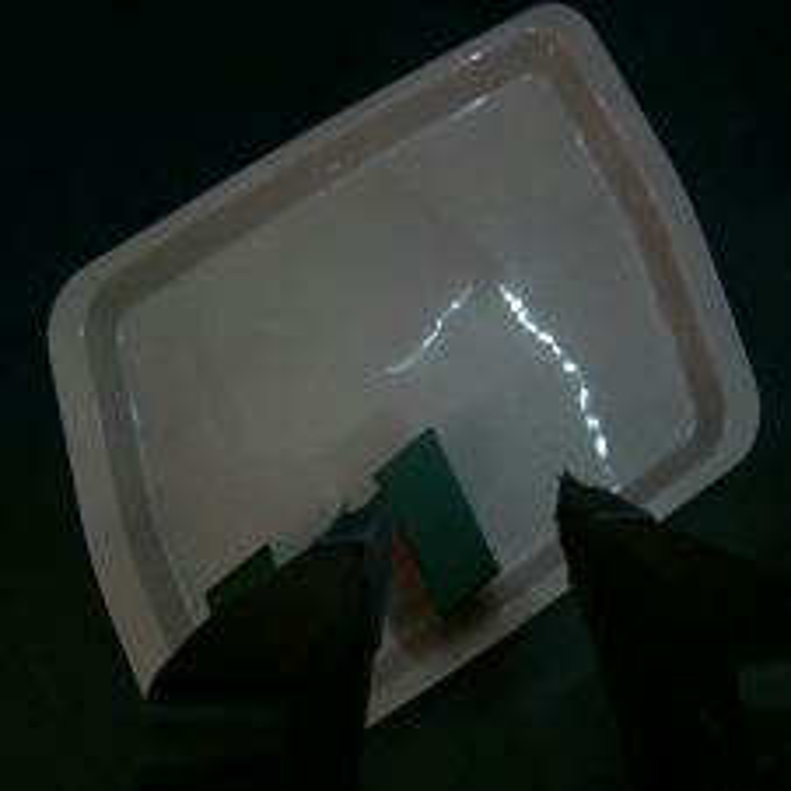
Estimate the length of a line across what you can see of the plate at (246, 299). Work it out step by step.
Physical size: about 21.9 cm
Opposite edges: (94, 572), (696, 221)
Size in pixels = sqrt((696 - 94)^2 + (572 - 221)^2) = 697 px
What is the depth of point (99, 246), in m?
0.200
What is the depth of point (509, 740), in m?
0.175
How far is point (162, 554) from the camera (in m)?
0.181
